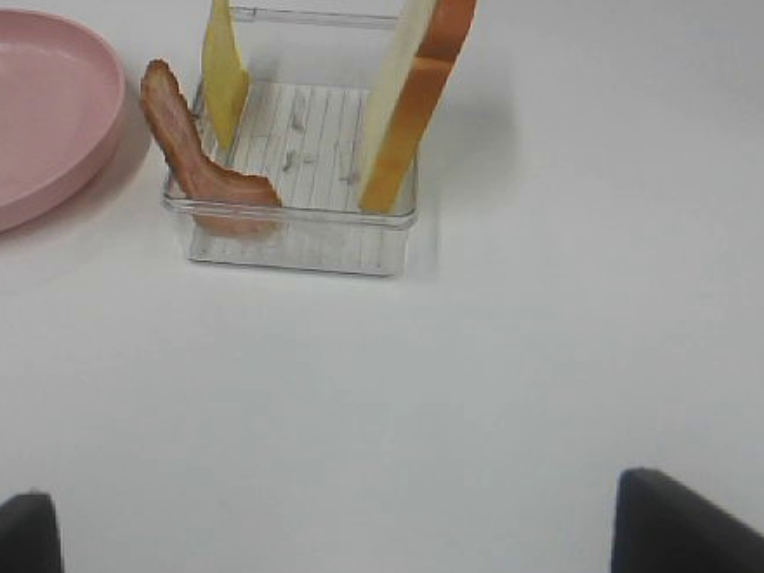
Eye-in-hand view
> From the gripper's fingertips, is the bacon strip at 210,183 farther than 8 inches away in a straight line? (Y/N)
Y
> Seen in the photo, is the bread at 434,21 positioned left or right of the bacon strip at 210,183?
Right
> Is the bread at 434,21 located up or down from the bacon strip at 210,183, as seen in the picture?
Up
